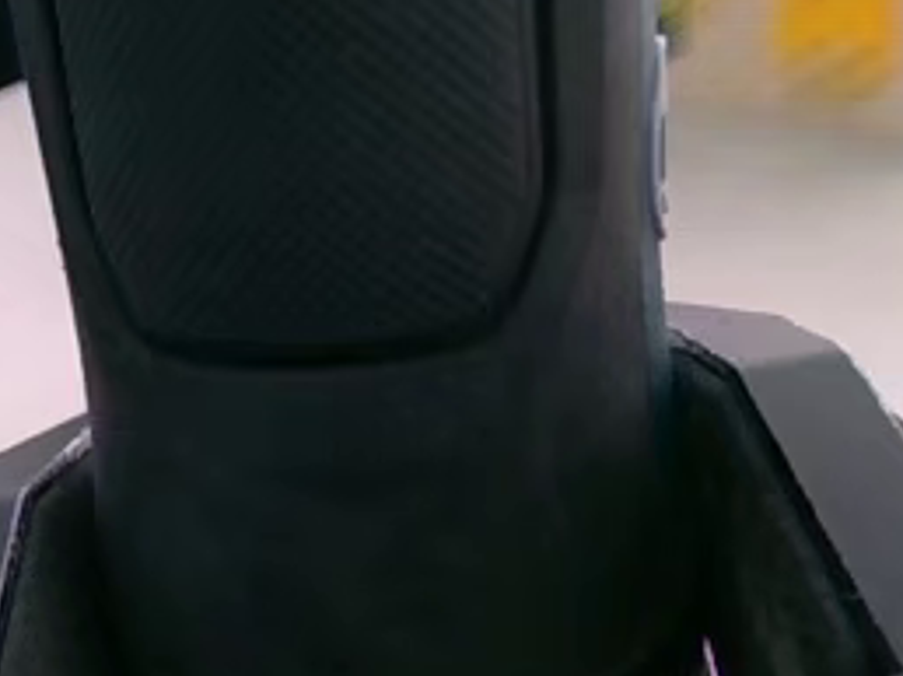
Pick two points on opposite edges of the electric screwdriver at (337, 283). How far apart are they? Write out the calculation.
True span ≈ 3.3 cm
Edges: (71, 297), (655, 268)
Span in the image = √((655 − 71)² + (297 − 268)²) = 585 px
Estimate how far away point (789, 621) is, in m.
0.067
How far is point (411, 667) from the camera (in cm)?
7.6
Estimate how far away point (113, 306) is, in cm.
7.6
